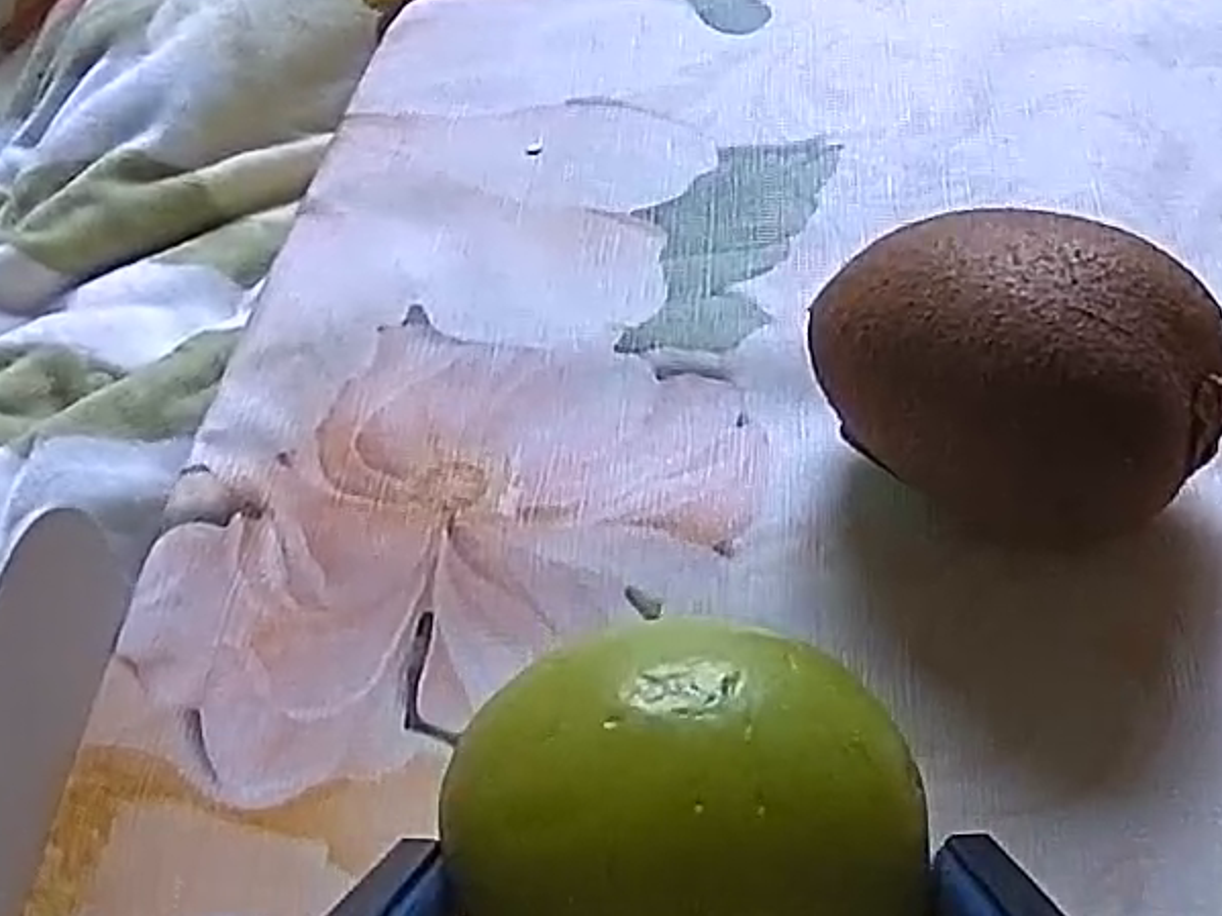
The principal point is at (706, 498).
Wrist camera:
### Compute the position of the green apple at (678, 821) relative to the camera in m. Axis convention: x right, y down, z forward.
(-0.002, 0.025, 0.132)

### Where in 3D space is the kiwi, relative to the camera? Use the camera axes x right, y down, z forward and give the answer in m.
(0.043, -0.021, 0.195)

